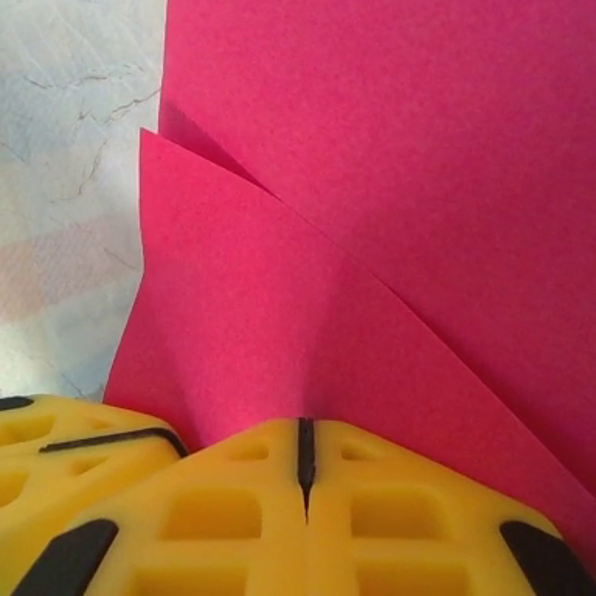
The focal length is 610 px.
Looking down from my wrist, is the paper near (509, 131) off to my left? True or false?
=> false
